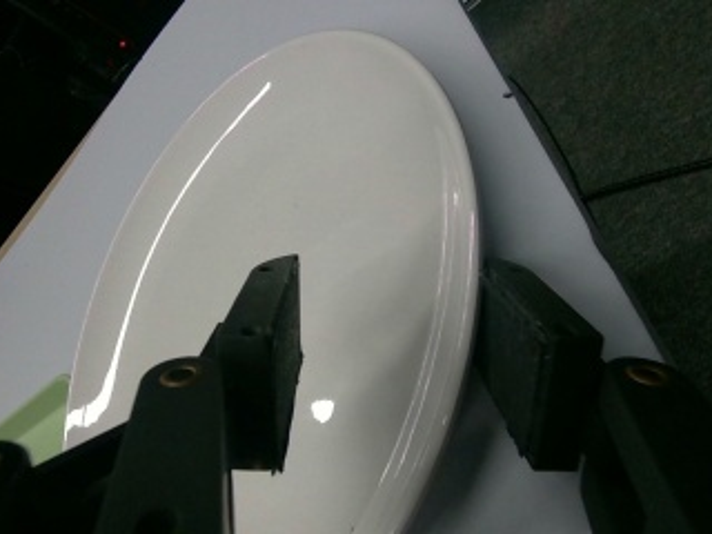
- distance to the spot at 170,268 minus distance to the spot at 523,219: 10.7 cm
- the spot at 114,116 camera distance: 38.7 cm
- the spot at 114,116–the spot at 245,506 distance: 35.2 cm
- real distance the spot at 170,268 to the spot at 523,219: 16.6 cm
- distant one of the spot at 341,23, the spot at 579,434: The spot at 341,23
- the spot at 381,350 camera depth: 12.8 cm
- camera depth of the spot at 245,506: 14.3 cm
